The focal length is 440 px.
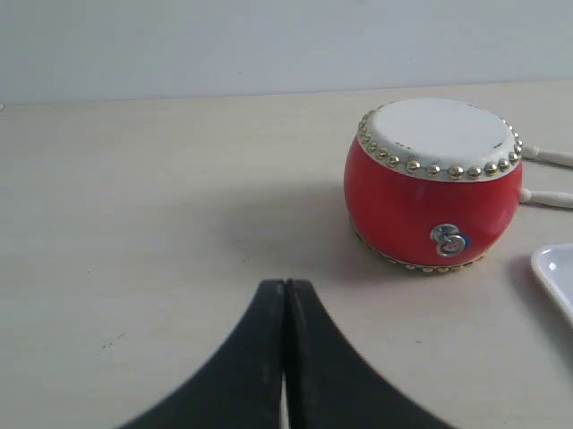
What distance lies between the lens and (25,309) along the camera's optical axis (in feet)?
1.082

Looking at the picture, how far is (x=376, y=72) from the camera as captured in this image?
2.069 ft

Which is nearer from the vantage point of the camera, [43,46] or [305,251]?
[305,251]

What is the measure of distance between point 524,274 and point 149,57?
0.510 metres

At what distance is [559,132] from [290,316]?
0.556 metres

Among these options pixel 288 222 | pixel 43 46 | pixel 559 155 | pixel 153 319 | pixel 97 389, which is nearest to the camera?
pixel 97 389

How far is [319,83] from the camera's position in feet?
2.083

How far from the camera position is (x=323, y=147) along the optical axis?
516mm

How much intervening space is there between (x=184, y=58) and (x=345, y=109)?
0.749 feet

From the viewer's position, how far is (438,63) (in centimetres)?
62.8

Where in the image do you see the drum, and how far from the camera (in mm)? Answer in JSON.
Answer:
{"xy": [431, 182], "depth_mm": 298}

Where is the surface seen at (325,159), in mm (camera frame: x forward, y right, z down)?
(494, 46, -39)

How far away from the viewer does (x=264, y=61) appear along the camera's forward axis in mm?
610

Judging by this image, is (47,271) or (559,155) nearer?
(47,271)

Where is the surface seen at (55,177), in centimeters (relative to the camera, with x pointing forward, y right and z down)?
(47.2, -24.3, -1.8)

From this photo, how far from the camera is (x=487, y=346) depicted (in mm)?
299

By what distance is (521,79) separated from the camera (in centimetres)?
65.1

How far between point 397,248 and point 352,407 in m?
0.283
